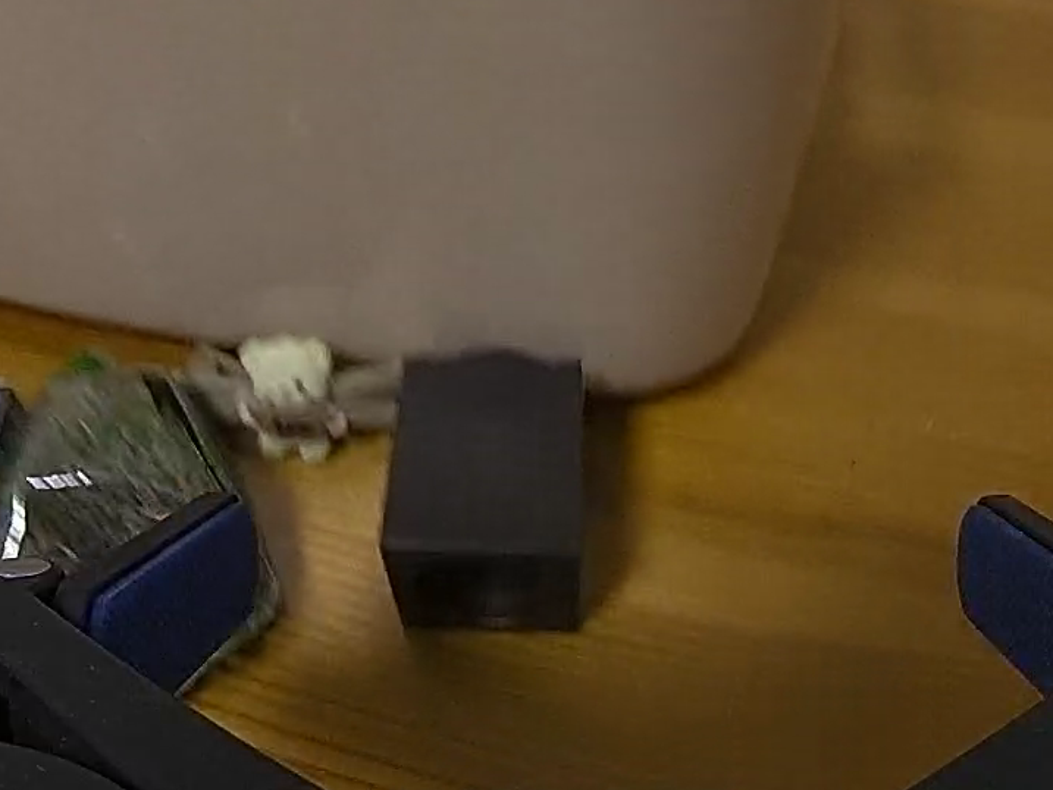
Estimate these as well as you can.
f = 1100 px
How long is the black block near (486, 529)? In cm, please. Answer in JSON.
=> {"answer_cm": 4.8}
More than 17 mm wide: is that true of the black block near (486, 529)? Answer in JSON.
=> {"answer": true}
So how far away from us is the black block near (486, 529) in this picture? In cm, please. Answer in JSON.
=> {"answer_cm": 17.0}
